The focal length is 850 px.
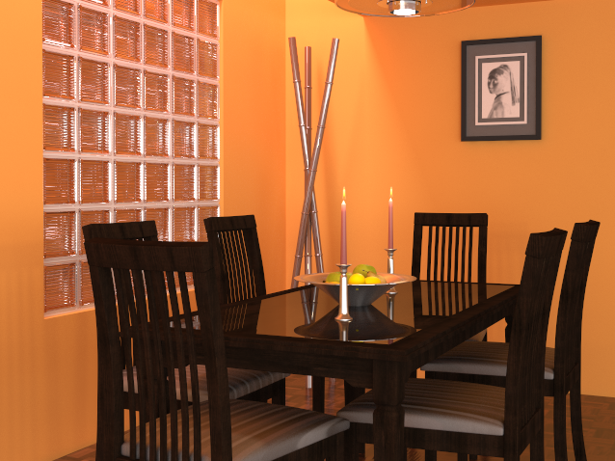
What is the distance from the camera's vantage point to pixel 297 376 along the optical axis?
4087 millimetres

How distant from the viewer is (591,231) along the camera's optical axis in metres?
2.32

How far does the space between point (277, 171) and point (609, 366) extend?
1.78 meters

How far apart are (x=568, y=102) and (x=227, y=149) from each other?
1504 millimetres

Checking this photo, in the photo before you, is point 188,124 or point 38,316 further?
point 188,124

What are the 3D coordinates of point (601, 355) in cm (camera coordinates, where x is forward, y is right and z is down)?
(364, 127, 54)

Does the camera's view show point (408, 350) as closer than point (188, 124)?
Yes

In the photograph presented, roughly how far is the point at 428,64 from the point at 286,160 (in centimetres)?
86

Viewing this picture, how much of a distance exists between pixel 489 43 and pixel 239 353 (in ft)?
7.85

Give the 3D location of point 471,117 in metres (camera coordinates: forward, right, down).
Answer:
(3.83, 0.74, -0.51)

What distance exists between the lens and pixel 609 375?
3.63 metres

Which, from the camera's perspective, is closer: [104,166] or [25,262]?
[25,262]

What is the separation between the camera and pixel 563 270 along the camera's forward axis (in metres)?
3.70

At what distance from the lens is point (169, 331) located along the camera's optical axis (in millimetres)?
1579

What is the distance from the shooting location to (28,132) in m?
2.73

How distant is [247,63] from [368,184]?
809 millimetres

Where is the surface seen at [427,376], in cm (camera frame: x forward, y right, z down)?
(244, 34, 42)

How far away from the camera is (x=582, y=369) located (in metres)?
3.68

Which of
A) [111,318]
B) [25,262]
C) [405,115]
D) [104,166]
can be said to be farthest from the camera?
[405,115]

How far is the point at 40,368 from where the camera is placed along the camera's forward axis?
280cm

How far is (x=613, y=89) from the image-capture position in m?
3.57

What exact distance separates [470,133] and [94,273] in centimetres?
254

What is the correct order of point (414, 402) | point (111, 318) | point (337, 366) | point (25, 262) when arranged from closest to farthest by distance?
point (111, 318) → point (337, 366) → point (414, 402) → point (25, 262)
